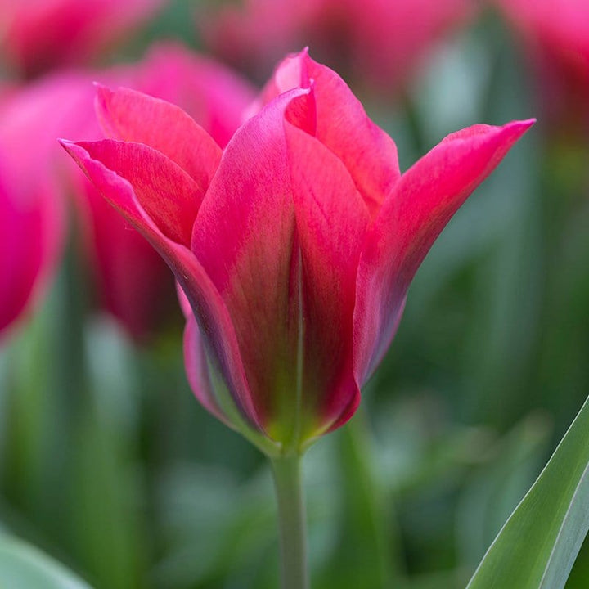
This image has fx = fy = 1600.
At what distance from the camera does the point at (205, 379) appear?
about 13 inches

Depth reading at the flower stem located at (290, 521)?
about 12 inches

Say whether the point at (294, 306) is located less than 30 inches from the camera that shot this.
yes

How far is the outer petal located at (256, 256) from me, looking through this camera?
about 11 inches

Distance of the point at (384, 263) from camera < 27 inches?
yes

